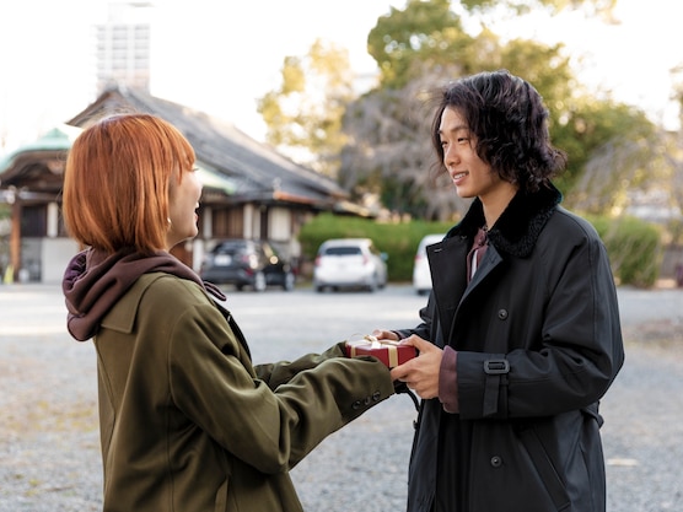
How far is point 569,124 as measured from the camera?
2919 cm

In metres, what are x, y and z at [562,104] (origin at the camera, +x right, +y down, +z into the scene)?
(7.58, -5.19, 28.27)

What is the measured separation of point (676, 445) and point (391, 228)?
20686 millimetres

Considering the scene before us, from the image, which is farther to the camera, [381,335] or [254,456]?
[381,335]

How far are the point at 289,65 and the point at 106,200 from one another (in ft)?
126

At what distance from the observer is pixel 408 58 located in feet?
96.6

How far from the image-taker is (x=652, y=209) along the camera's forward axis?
37.6ft

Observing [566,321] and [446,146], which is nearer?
[566,321]

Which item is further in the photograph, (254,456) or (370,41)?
(370,41)

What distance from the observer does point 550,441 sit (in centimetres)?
176

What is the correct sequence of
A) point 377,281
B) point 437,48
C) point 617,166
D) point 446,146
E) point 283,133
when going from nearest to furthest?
point 446,146
point 617,166
point 377,281
point 437,48
point 283,133

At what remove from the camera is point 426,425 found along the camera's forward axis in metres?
2.01

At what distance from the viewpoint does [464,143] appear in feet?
6.37

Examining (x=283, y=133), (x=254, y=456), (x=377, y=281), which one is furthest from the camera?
(x=283, y=133)

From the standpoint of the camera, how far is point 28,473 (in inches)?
192

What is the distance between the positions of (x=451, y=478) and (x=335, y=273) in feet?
63.5

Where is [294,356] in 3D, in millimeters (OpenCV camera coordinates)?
(-544, 1159, 9470)

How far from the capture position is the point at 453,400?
1778mm

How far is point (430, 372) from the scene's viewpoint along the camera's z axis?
1.81 metres

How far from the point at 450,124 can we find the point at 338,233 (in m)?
24.5

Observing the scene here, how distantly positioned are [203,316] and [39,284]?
25400mm

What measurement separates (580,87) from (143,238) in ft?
97.3

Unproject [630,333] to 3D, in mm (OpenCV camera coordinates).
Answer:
(4371, 1169, 12423)
